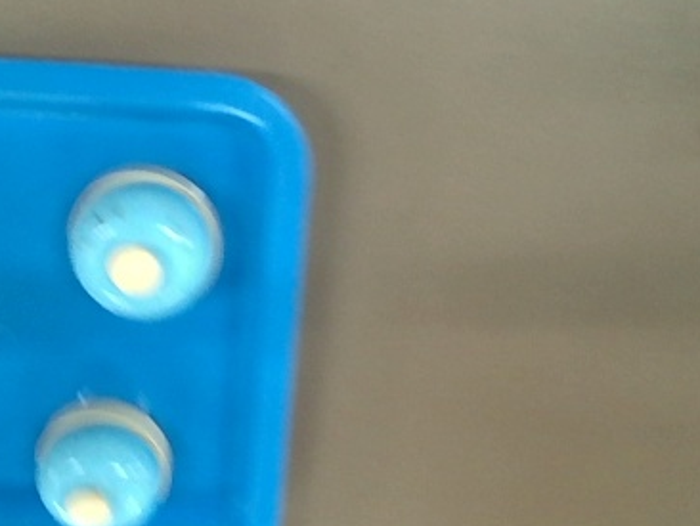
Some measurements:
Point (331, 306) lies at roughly 35.0cm from the camera.
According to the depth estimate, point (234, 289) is 33.7cm from the camera.
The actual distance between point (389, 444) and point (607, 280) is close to 13.4cm.
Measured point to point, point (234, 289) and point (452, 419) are 13.2cm apart.
